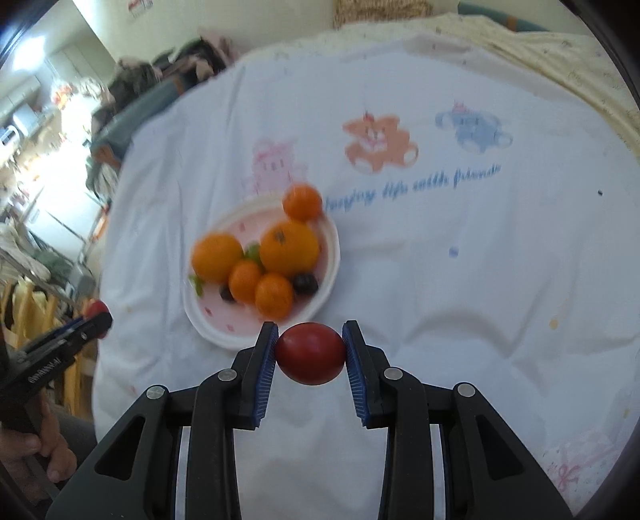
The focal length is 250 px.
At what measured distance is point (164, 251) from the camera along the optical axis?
0.34 meters

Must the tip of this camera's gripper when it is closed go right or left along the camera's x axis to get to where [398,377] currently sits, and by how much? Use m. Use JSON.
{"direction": "right", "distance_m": 0.029}

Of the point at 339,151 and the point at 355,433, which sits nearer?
the point at 355,433

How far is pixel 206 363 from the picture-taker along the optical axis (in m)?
0.24

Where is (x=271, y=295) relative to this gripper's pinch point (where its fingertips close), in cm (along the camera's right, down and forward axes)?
(-3.8, -0.9, 9.9)

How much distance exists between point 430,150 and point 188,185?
414 millimetres

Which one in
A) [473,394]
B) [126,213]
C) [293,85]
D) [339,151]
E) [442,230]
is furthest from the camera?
[293,85]

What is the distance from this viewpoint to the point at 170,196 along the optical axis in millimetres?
405

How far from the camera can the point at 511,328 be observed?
16.2cm

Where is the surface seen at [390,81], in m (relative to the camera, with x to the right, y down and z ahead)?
(0.171, -0.394, 0.395)

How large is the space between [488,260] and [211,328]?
0.30m

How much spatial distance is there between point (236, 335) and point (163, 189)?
1.215 ft

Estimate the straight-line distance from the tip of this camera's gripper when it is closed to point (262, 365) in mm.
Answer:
48

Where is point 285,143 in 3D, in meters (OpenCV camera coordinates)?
(-0.043, -0.211, 0.387)

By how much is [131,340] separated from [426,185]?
44.4cm

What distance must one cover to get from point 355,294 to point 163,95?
832 millimetres

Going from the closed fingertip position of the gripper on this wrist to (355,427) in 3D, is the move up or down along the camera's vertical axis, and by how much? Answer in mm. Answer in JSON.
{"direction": "down", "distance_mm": 99}

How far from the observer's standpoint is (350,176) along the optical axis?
1.004 feet

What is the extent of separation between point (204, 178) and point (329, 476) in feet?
1.53

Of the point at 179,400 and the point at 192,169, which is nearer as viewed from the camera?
the point at 179,400

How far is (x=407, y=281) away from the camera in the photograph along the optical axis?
0.22m

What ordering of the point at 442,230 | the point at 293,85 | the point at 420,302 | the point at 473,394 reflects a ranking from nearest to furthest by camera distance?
the point at 473,394 < the point at 420,302 < the point at 442,230 < the point at 293,85

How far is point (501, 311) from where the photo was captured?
173 millimetres

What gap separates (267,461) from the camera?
17.2 centimetres

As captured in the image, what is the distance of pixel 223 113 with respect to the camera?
485mm

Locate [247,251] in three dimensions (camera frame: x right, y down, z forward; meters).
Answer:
(-0.073, -0.017, 0.281)
